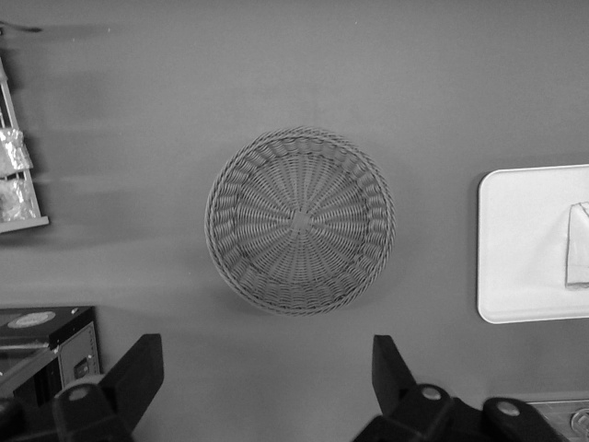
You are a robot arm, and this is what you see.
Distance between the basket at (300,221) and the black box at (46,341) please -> 40.3 centimeters
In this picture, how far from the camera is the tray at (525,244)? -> 60.2 centimeters
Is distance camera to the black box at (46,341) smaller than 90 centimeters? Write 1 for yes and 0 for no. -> 1
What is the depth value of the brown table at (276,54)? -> 55.7 centimeters
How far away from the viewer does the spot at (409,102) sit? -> 56.8 centimeters
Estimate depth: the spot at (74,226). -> 59.4 centimeters
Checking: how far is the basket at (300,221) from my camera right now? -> 58.0 centimeters
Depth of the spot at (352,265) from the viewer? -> 58.4 centimeters
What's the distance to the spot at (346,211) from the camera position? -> 57.9 centimeters
